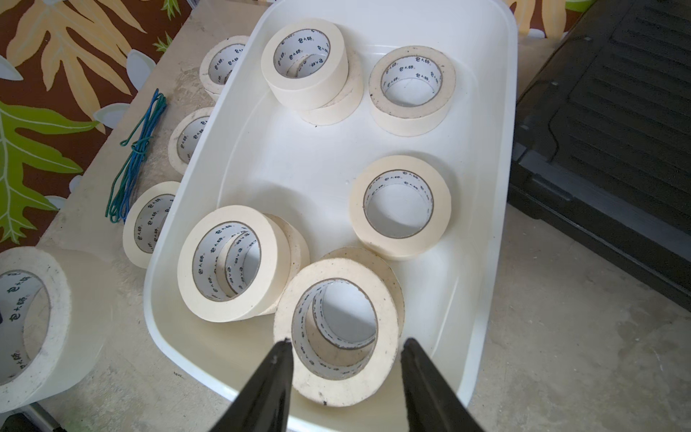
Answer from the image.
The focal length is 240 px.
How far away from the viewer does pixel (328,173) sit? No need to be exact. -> Approximately 0.35 m
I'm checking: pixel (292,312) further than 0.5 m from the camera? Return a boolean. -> False
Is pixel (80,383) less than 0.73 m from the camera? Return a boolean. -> True
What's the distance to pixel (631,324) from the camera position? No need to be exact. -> Approximately 0.25 m
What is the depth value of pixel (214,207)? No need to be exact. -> Approximately 0.31 m
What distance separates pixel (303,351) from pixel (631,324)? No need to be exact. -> Approximately 0.33 m
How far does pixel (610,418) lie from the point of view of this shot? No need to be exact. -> Approximately 0.23 m
